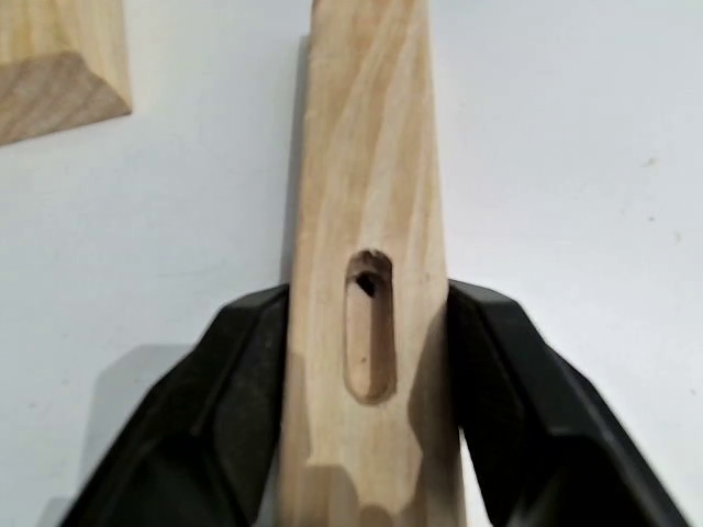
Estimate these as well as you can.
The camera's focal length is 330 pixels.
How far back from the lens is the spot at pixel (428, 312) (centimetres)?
about 8.1 cm
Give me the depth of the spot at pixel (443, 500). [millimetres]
about 70 mm
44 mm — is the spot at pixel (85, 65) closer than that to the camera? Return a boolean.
false
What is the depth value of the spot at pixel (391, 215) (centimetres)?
about 8.8 cm
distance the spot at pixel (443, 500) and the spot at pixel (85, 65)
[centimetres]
about 15.0 cm
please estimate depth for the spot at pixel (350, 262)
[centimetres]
about 8.6 cm
